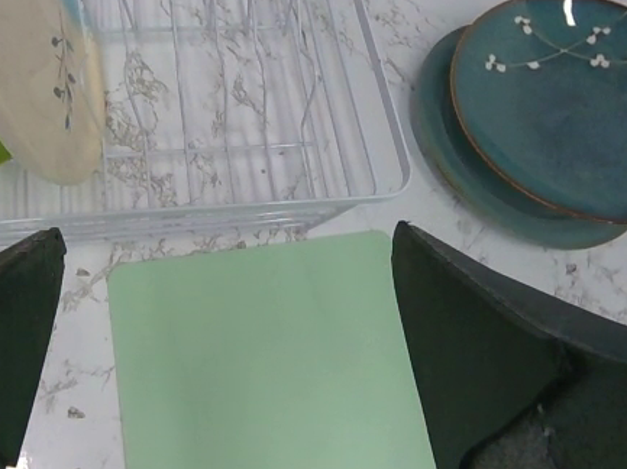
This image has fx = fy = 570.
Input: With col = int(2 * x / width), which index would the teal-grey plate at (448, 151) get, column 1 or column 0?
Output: column 1
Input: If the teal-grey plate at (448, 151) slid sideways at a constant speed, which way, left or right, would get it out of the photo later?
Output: left
